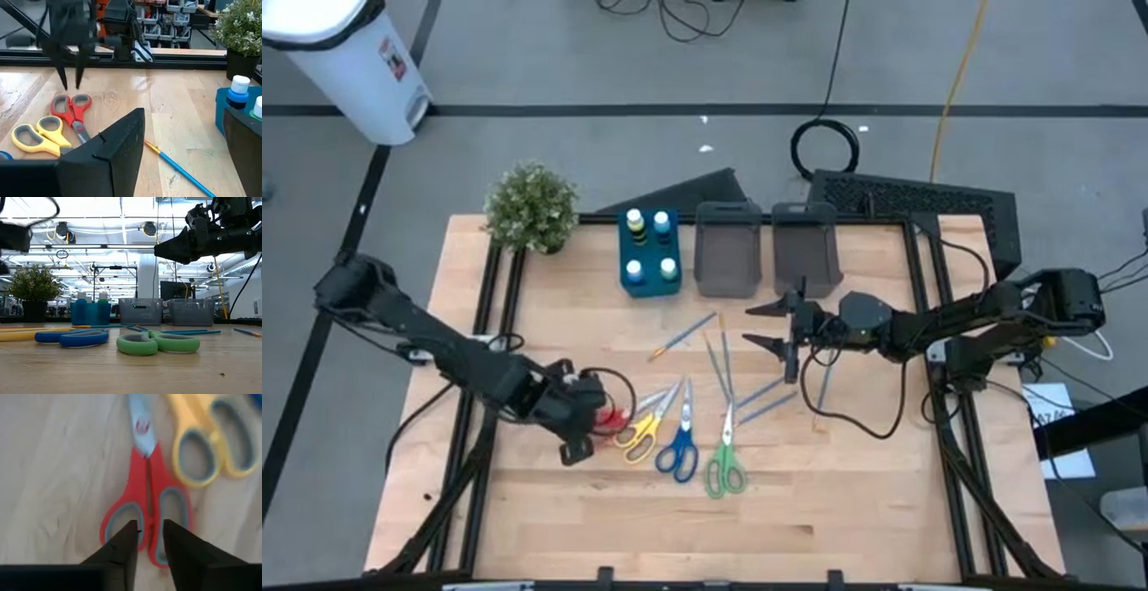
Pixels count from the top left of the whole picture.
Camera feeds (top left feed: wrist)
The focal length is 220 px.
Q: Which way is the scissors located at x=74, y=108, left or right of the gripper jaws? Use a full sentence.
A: The scissors located at x=74, y=108 is positioned to the gripper's left.
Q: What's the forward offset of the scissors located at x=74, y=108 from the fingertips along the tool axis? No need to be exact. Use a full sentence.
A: The fingertips would draw even with the scissors located at x=74, y=108 after a forward move of 26 cm.
